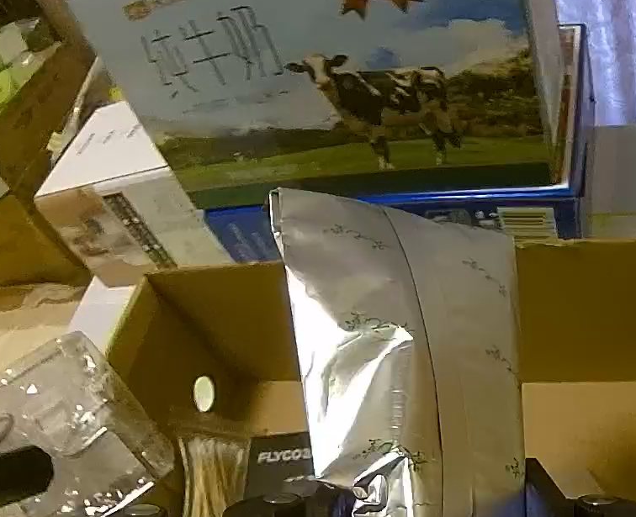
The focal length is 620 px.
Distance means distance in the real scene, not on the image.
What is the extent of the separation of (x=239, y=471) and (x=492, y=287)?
27.6 centimetres

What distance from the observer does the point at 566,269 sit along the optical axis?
0.29 meters

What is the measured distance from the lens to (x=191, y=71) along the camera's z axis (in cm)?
38.2

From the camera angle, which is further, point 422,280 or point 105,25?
point 105,25

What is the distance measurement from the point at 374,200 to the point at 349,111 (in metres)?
0.07

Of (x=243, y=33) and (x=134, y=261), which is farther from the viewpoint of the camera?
(x=134, y=261)

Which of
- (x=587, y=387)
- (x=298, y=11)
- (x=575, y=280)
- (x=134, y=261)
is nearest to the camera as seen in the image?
(x=575, y=280)

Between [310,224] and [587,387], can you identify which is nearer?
[310,224]

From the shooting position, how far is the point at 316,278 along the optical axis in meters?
0.13

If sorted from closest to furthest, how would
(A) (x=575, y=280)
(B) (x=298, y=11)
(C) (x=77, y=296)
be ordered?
(A) (x=575, y=280) → (B) (x=298, y=11) → (C) (x=77, y=296)

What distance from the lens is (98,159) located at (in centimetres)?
54.0

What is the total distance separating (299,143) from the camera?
1.324ft

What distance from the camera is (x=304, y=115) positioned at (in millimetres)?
384

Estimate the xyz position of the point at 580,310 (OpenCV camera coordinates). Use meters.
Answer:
(0.137, 0.026, 0.308)

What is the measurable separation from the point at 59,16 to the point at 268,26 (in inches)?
65.55

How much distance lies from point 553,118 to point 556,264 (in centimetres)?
10.9

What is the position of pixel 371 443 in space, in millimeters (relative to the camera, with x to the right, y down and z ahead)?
(9, 33, 109)

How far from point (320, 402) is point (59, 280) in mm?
1276

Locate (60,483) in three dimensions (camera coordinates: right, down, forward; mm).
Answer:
(-100, 80, 213)

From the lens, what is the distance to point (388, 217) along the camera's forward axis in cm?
14.8

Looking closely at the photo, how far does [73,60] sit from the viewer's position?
129.5cm

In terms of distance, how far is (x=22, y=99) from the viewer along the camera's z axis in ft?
3.76

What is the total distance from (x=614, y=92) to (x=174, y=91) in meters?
1.24
